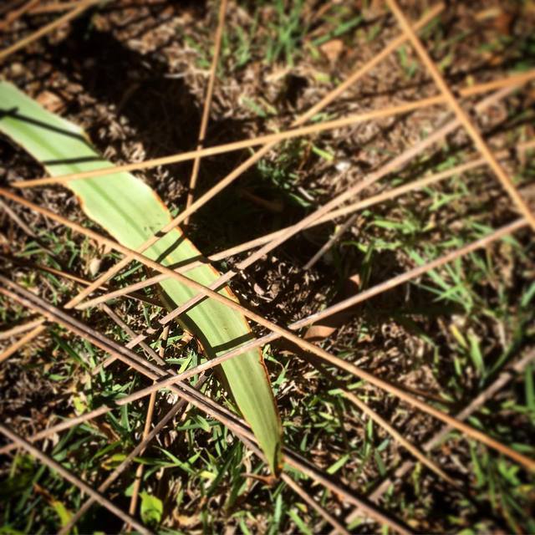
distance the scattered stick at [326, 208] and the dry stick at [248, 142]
roughly 28 mm
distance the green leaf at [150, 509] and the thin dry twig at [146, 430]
roughly 28 mm
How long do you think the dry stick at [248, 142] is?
roughly 139 mm
